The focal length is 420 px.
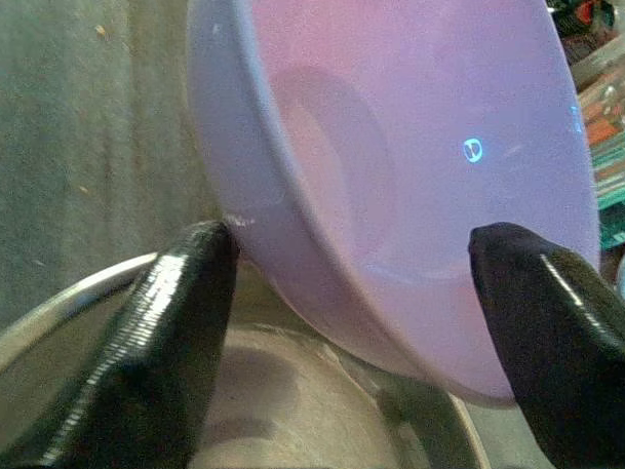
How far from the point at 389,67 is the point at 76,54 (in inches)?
4.38

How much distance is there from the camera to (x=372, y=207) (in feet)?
0.52

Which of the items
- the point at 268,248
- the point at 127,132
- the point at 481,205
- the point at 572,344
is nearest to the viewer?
the point at 572,344

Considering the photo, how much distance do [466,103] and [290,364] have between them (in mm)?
127

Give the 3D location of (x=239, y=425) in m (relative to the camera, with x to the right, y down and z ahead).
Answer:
(-0.023, 0.060, 0.132)

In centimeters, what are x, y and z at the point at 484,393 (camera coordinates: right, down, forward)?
(3.8, 3.5, 9.2)

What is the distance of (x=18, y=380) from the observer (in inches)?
3.91

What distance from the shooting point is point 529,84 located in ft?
0.58

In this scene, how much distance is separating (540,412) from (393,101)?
0.414ft

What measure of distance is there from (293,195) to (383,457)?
12.4 cm

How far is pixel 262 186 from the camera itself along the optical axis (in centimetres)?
7.4

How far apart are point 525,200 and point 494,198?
1.4cm

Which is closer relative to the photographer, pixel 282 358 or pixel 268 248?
pixel 268 248

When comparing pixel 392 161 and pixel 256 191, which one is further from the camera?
pixel 392 161

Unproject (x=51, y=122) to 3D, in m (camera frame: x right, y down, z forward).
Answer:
(-0.075, -0.032, 0.120)

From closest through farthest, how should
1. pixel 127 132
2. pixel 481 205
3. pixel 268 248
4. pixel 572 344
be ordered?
pixel 572 344
pixel 268 248
pixel 127 132
pixel 481 205

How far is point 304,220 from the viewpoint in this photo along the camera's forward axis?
0.233ft

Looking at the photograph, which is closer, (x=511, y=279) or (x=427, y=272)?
(x=511, y=279)

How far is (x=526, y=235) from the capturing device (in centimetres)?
8.7

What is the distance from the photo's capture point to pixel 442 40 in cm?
17.1

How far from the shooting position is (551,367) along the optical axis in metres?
0.07

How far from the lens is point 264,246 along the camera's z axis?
0.289 ft

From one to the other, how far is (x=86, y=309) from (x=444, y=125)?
145 millimetres
